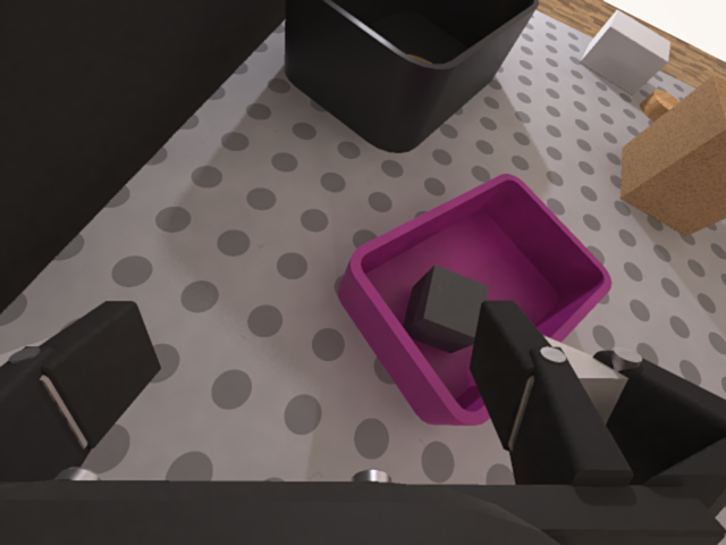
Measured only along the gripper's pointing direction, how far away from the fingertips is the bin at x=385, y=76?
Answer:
8.1 in
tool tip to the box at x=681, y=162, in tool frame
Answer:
right: 12.9 in; up: 0.9 in; forward: 9.8 in
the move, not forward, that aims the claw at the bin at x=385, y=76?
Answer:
right: 1.2 in; up: 3.6 in
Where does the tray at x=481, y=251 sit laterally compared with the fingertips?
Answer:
right: 4.6 in
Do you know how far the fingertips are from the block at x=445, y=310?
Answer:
4.5 in
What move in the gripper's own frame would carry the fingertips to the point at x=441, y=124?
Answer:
right: 3.8 in; up: 2.3 in; forward: 11.5 in
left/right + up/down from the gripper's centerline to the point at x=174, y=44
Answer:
left: 5.4 in; up: 4.5 in
